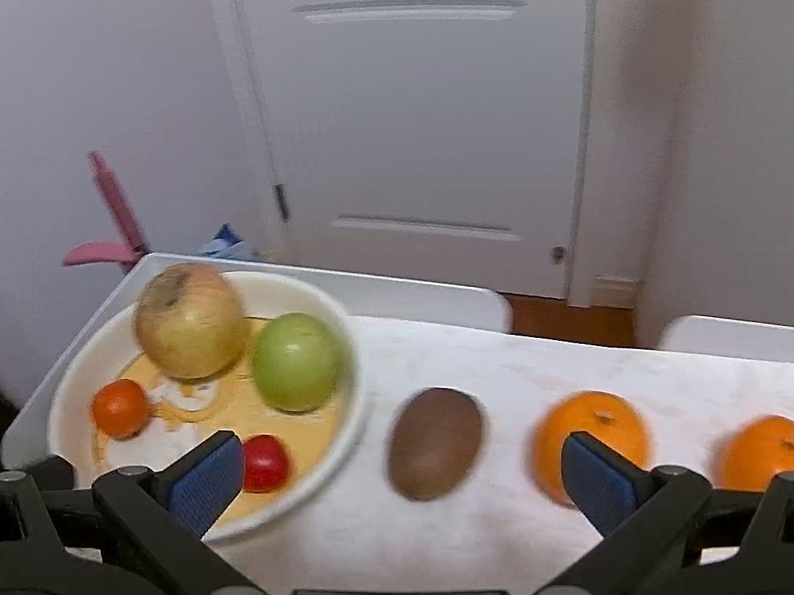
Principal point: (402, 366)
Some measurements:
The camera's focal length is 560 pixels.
1. how far is the tangerine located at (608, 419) from the camera along each axis (x right, y down, z forward)? give three numbers in millimetres.
[103, 52, 256]
2. Report the vector from the camera to the green apple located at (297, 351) as three numbers in millimetres, with axes x right, y down, z forward.
[-55, 21, 303]
